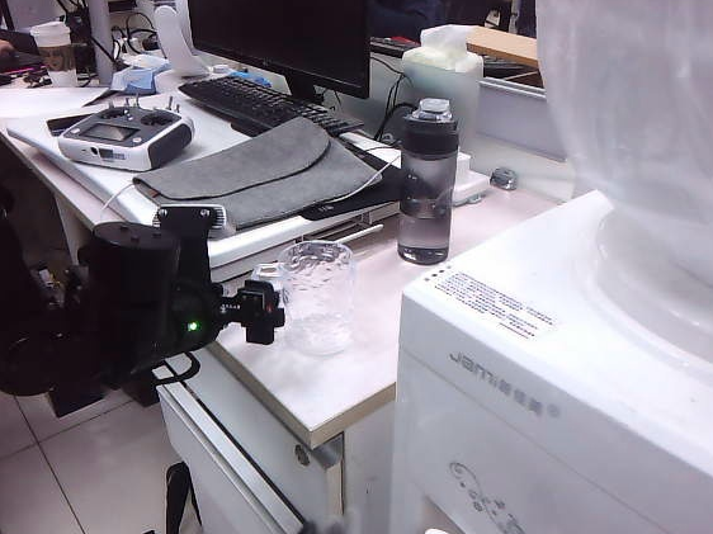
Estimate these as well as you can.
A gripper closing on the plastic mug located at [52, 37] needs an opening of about 8cm.
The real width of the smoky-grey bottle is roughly 6cm.
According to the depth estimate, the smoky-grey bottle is 68cm from the camera.
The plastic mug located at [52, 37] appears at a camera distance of 141cm.
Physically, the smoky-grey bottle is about 21cm in length.
